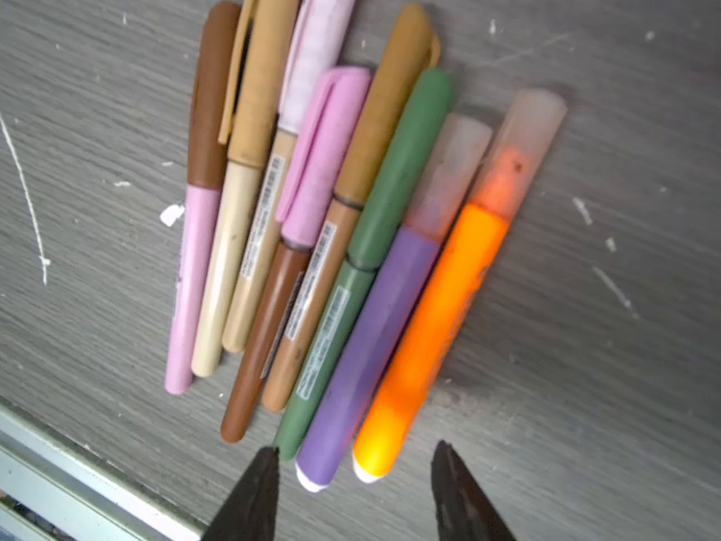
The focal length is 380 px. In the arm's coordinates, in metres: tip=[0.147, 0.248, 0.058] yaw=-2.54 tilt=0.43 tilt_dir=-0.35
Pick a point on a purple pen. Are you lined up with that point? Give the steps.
Purple pen: at (463, 138)
Where the gripper would land: (384, 390)
Error right in the picture ≈ 0.024 m
Error up in the picture ≈ 0.079 m
Picture right, in the arm's axes = (cos(yaw), sin(yaw)) = (cos(-2.54), sin(-2.54)) = (-0.824, -0.566)
Picture up, in the arm's axes = (-sin(yaw), cos(yaw)) = (0.566, -0.824)
Move = error right * picture right + error up * picture up = 0.024 * (-0.824, -0.566) + 0.079 * (0.566, -0.824) = (0.025, -0.079) m
Target = tip + move = (0.147, 0.248) + (0.025, -0.079) = (0.172, 0.169) m
Distance to move = sqrt(0.025^2 + (-0.079)^2) = 0.083 m
Lined up (within 0.02 m)? 0.083 >= 0.02, so no
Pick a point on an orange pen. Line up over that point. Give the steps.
Orange pen: at (538, 109)
Where the gripper would land: (384, 390)
Error right in the picture ≈ 0.046 m
Error up in the picture ≈ 0.086 m
Picture right, in the arm's axes = (cos(yaw), sin(yaw)) = (cos(-2.54), sin(-2.54)) = (-0.824, -0.566)
Picture up, in the arm's axes = (-sin(yaw), cos(yaw)) = (0.566, -0.824)
Move = error right * picture right + error up * picture up = 0.046 * (-0.824, -0.566) + 0.086 * (0.566, -0.824) = (0.011, -0.097) m
Target = tip + move = (0.147, 0.248) + (0.011, -0.097) = (0.158, 0.151) m
Distance to move = sqrt(0.011^2 + (-0.097)^2) = 0.098 m
Lined up before the move (within 0.02 m)? 0.098 >= 0.02, so no
